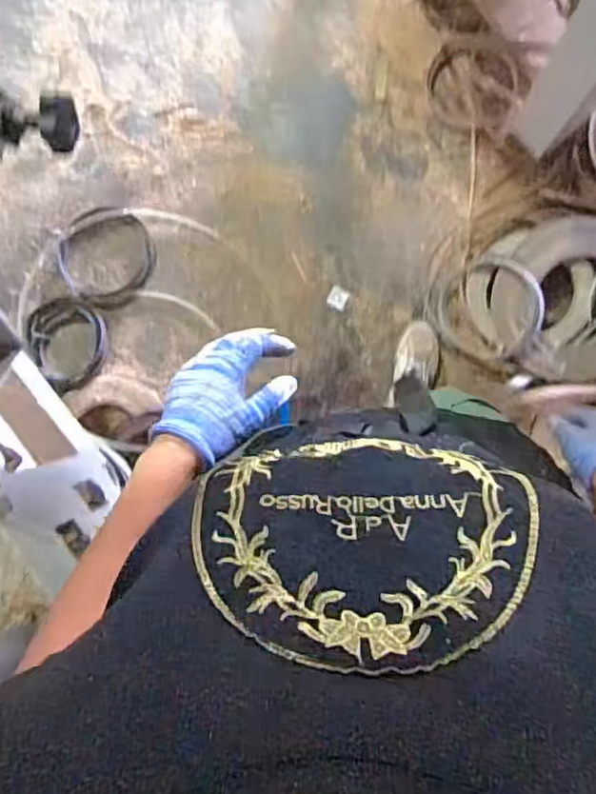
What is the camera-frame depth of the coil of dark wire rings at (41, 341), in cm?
152.8
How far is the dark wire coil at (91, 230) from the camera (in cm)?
150.4
